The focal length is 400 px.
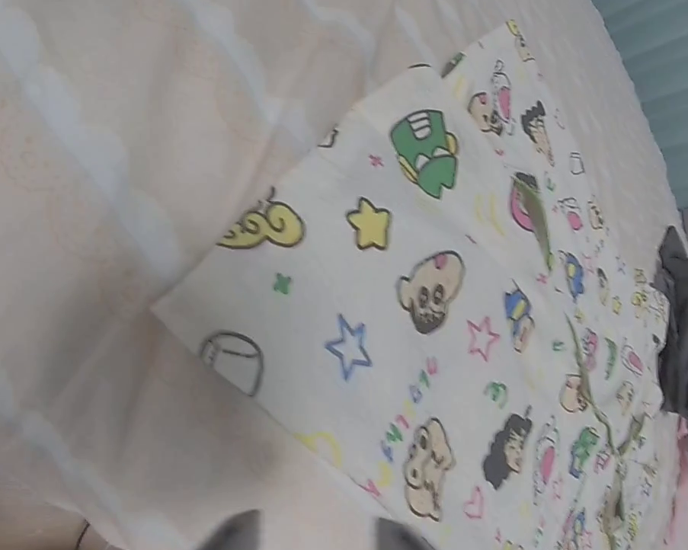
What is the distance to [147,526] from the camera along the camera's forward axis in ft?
0.400

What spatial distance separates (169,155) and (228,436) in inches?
4.13

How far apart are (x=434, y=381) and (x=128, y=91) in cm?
18.5

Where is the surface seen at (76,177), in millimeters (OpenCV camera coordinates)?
(-87, -34, 112)

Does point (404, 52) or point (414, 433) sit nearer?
point (414, 433)

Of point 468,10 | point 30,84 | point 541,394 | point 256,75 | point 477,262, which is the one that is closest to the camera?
point 30,84

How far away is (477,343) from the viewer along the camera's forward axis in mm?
211

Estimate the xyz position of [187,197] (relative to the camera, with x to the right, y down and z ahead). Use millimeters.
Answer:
(-56, -29, 136)

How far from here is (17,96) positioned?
0.102 meters

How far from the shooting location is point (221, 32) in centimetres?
15.4

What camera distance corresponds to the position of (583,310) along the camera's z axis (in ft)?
1.174

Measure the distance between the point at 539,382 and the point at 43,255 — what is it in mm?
289

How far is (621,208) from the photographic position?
1.754 ft

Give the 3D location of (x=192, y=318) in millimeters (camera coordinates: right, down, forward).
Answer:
(-53, 15, 131)

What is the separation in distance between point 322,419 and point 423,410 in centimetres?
5.8

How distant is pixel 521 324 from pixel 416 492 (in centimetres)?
12.7

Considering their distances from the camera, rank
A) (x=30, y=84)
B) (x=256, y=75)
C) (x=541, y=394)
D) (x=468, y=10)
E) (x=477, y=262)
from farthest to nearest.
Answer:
1. (x=468, y=10)
2. (x=541, y=394)
3. (x=477, y=262)
4. (x=256, y=75)
5. (x=30, y=84)

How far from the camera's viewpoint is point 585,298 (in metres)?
0.364

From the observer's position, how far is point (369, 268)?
0.558 feet

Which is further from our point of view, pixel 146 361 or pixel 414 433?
pixel 414 433

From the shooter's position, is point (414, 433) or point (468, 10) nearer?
point (414, 433)

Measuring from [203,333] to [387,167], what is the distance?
4.64 inches

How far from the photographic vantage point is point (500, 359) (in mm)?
224
